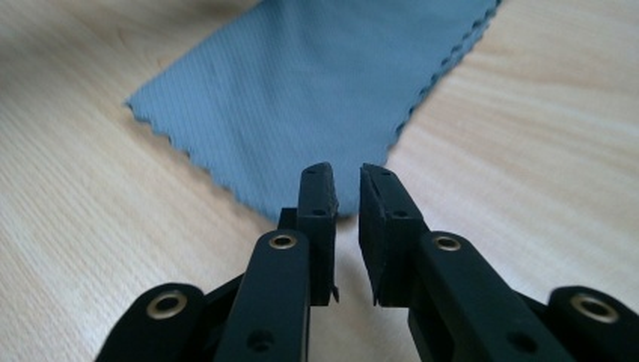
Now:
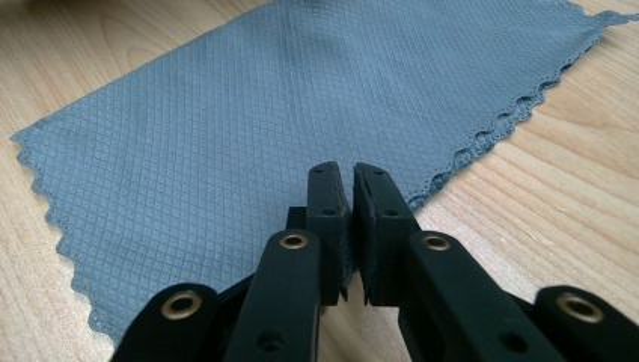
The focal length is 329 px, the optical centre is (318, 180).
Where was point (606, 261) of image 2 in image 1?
[511, 132]
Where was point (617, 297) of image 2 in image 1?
[519, 151]
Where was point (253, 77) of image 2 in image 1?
[244, 54]
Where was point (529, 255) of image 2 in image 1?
[459, 136]
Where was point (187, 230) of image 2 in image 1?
[213, 153]
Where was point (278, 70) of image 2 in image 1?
[261, 47]
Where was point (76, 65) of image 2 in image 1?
[105, 64]
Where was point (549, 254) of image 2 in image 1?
[472, 133]
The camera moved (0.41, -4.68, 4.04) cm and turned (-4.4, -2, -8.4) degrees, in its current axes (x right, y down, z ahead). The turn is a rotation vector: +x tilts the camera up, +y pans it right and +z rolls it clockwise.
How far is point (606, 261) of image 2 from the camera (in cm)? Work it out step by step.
Same point in image 1: (511, 132)
Lens distortion: small
Corrected for the turn = (511, 132) rotated by (4.4, 2, 8.4) degrees = (536, 135)
Disparity in y = 135 - 261 = -126 px
Pixels from centre = 135 - 180 = -45 px
Depth = (focal length * move down - pixels from centre * move ahead) / disparity = (329 * (-4.68) - (-45) * 4.04) / (-126) = (-1539.72 - (-181.8)) / (-126) = -1357.92 / (-126) = 10.8 cm
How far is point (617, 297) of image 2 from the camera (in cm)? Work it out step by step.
Same point in image 1: (519, 151)
Lens distortion: small
Corrected for the turn = (519, 151) rotated by (4.4, 2, 8.4) degrees = (540, 156)
Disparity in y = 156 - 297 = -141 px
Pixels from centre = 156 - 180 = -24 px
Depth = (focal length * move down - pixels from centre * move ahead) / disparity = (329 * (-4.68) - (-24) * 4.04) / (-141) = (-1539.72 - (-96.96)) / (-141) = -1442.76 / (-141) = 10.2 cm
